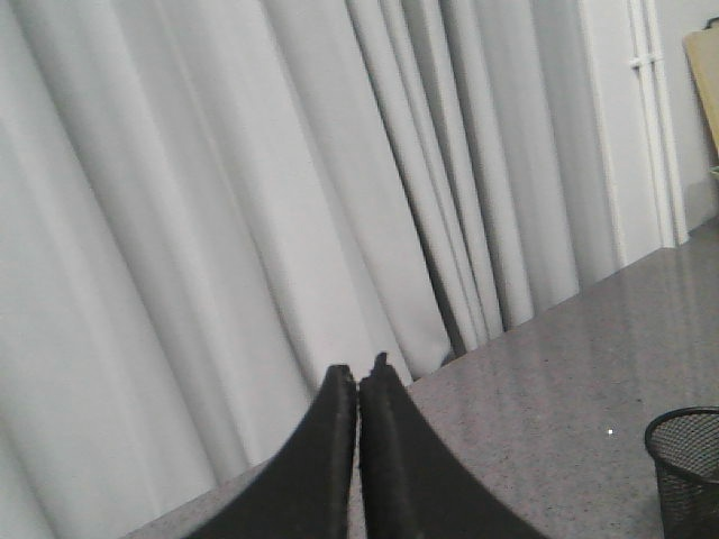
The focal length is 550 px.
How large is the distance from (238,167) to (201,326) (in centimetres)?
17.7

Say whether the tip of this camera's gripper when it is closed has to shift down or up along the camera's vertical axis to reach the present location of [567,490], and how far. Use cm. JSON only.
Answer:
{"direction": "down", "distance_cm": 18.9}

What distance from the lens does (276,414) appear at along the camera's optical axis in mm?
657

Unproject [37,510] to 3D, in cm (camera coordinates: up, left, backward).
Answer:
(-25.5, 31.3, -54.2)

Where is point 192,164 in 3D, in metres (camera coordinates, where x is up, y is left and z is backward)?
(0.086, 0.173, -0.575)

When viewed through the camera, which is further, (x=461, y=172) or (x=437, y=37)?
(x=461, y=172)

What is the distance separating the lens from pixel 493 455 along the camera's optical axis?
1.913ft

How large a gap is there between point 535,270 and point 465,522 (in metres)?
0.86

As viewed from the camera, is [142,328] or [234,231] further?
[234,231]

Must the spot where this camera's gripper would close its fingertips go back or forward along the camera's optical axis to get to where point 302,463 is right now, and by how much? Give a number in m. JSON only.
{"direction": "back", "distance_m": 0.040}

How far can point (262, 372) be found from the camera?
25.17 inches

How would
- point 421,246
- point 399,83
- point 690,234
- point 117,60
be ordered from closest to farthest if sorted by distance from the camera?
point 117,60 < point 399,83 < point 421,246 < point 690,234

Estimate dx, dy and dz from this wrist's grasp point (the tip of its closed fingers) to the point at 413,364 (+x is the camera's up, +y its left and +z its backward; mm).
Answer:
(-130, -75, -656)

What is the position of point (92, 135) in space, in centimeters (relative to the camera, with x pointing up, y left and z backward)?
(10.9, 25.9, -54.1)

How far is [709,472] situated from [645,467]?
0.438 feet

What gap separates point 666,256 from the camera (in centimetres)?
102.3

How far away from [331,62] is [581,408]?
0.48 metres

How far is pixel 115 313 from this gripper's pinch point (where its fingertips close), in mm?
485

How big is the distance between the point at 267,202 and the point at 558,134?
19.40 inches

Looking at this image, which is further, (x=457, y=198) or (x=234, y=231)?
(x=457, y=198)

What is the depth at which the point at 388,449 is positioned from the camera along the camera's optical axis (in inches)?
3.17

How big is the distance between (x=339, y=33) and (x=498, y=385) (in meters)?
0.48

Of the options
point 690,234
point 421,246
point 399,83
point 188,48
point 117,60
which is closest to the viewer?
point 117,60

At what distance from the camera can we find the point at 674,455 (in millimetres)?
398

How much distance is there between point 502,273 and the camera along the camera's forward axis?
0.84 metres

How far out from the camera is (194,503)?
61.3 centimetres

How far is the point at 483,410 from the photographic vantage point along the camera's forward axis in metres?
0.67
